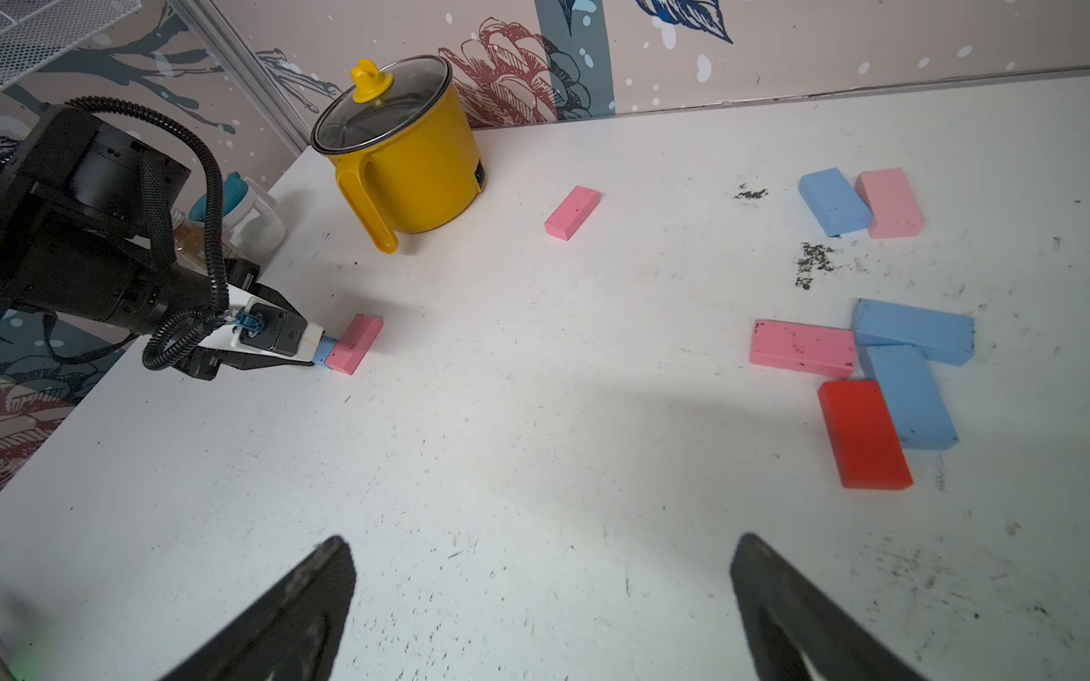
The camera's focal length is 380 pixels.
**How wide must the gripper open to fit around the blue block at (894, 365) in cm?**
3.2 centimeters.

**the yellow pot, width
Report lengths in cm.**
15.4 centimeters.

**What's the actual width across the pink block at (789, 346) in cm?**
3.2 centimeters.

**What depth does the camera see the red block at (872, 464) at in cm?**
22.3 centimeters.

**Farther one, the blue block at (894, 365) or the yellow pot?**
The yellow pot.

